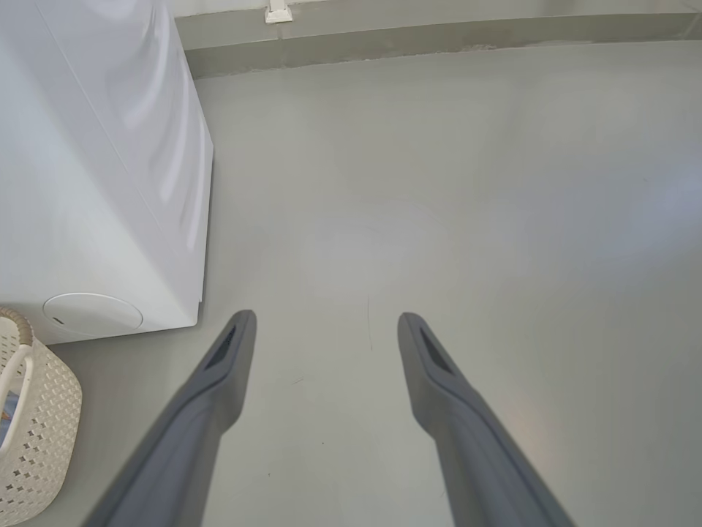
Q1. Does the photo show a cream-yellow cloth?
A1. nope

Q2. Locate the basket with one point. Write absent for anything that's not in the picture.
A2. (x=45, y=396)

Q3. Find the real distance, not the image one, between the spot at pixel (x=143, y=209) and the spot at pixel (x=643, y=256). Reply in plain English.
A3. A straight line from the spot at pixel (x=143, y=209) to the spot at pixel (x=643, y=256) would be 62.4 centimetres long.

Q4. Which is at a greater distance from the camera, the round cover or the spot at pixel (x=20, y=103)? Reply in plain English. Write absent for anything that's not in the picture.
A4. Comparing the round cover with the spot at pixel (x=20, y=103), the object at greater depth is the round cover.

Q5. I'm wondering how far the wall skirting near (x=469, y=44) is from the spot at pixel (x=251, y=48). Reply in plain English. Write absent for anything that's not in the picture.
A5. Going straight from the spot at pixel (x=251, y=48) to the wall skirting near (x=469, y=44) covers 54.2 centimetres.

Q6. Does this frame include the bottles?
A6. nope

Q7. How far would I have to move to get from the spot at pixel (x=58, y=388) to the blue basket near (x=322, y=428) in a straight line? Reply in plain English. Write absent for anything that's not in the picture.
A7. absent

